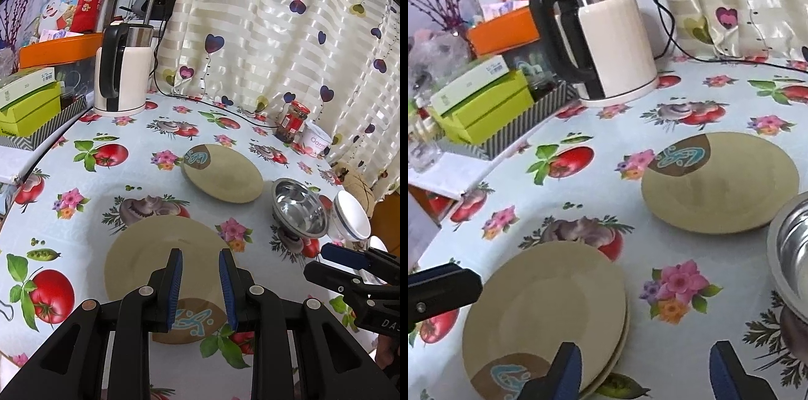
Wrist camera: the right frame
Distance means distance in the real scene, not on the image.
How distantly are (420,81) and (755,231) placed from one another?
100.2 centimetres

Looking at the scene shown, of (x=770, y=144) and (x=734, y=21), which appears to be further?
(x=734, y=21)

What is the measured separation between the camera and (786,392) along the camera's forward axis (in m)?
0.150

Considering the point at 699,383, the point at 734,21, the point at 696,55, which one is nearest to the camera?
the point at 699,383

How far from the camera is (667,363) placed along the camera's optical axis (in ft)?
0.638

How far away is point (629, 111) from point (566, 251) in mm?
289

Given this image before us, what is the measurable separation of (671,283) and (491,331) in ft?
0.525

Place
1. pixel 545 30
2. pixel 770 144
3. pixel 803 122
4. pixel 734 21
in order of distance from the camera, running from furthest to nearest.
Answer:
pixel 734 21 > pixel 545 30 > pixel 803 122 > pixel 770 144

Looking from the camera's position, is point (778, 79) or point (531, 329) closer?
point (531, 329)

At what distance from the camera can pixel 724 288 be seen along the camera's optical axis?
221mm

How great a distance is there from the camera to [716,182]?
0.302 meters

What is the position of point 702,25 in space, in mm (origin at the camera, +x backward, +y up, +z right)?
(-533, 339, 163)

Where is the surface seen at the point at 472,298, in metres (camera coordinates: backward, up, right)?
(-0.159, -0.050, -0.074)

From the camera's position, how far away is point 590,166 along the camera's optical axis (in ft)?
1.326

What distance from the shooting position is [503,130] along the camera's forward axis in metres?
0.539

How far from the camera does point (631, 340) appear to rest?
216 millimetres

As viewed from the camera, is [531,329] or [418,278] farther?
[531,329]

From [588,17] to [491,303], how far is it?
0.411m

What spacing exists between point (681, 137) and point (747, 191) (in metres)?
0.133

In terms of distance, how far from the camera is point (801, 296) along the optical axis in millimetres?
193

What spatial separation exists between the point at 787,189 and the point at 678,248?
112 millimetres

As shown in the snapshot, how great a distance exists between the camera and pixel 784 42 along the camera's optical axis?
0.482m

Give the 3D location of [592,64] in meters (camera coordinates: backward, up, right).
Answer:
(-0.491, 0.220, -0.028)
